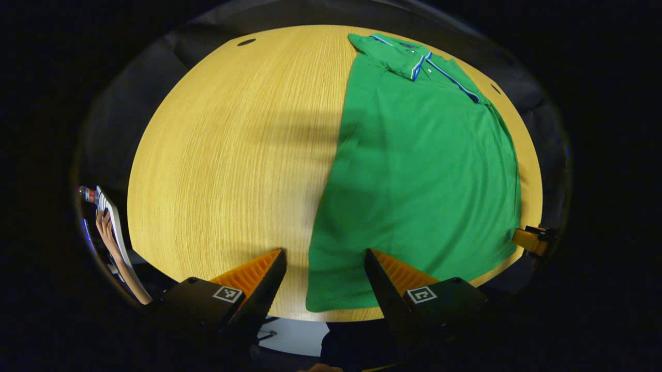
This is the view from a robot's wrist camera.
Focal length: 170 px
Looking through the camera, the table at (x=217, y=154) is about 173 millimetres away.
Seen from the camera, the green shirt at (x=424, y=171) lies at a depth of 177 millimetres.
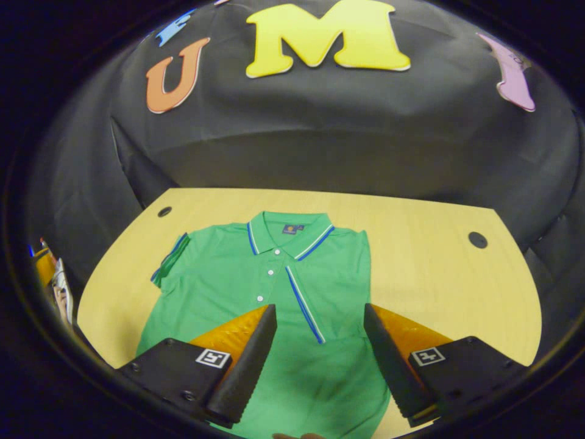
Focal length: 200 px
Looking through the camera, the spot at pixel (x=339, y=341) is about 189 millimetres away.
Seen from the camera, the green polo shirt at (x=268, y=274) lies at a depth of 298 millimetres.
